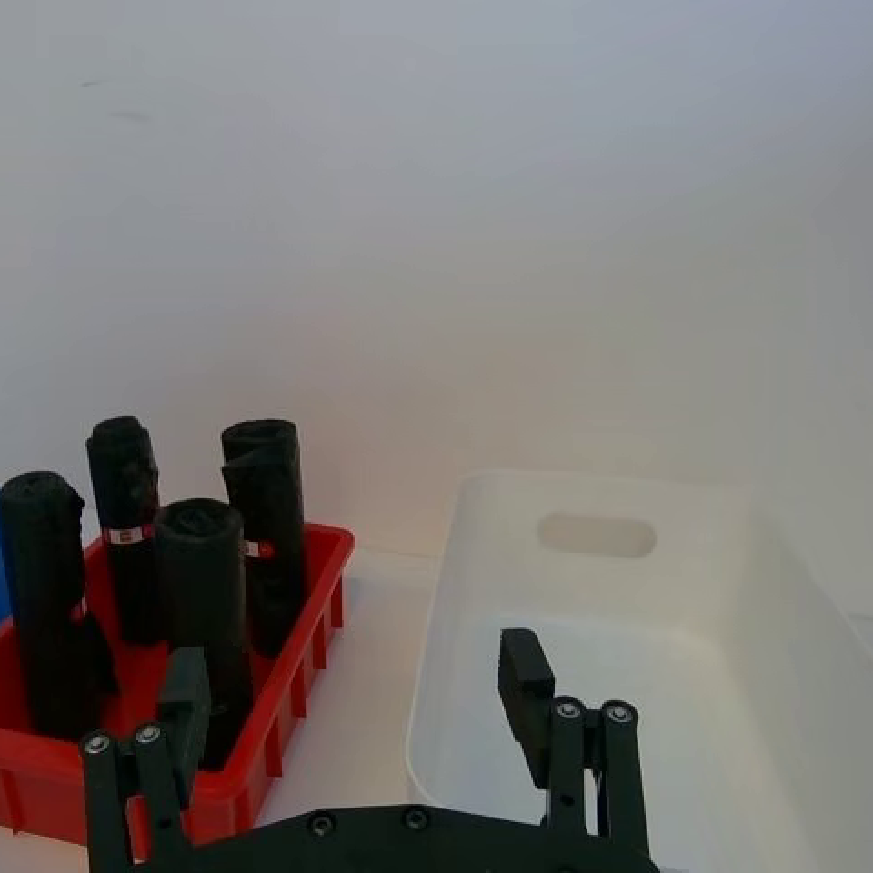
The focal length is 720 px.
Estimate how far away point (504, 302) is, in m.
0.52
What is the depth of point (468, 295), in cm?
52.3
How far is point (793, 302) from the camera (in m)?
0.46
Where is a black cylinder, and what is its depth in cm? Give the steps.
Position in the image: (197, 531)
Edge pixels: (170, 636), (244, 631)
Apparent size = sqrt((244 - 170)^2 + (636 - 631)^2) = 74 px
True size ≈ 3.6 cm
Distance = focal length * true size / apparent size = 720 * 3.6 / 74 = 35.0 cm
